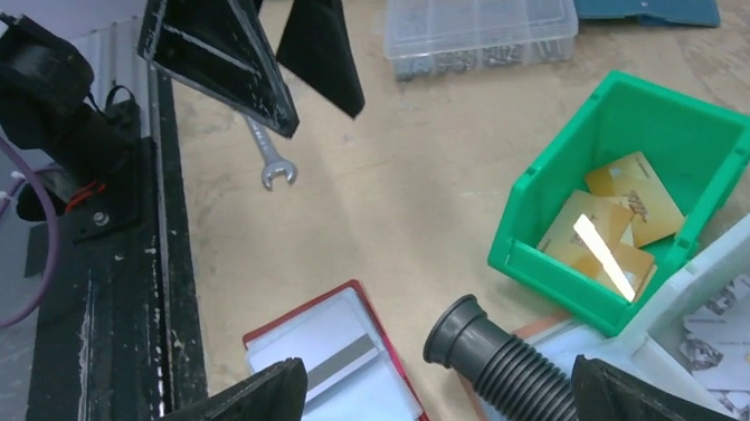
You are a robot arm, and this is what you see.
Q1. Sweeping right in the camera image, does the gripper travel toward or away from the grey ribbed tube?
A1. Toward.

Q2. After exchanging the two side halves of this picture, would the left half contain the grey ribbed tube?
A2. Yes.

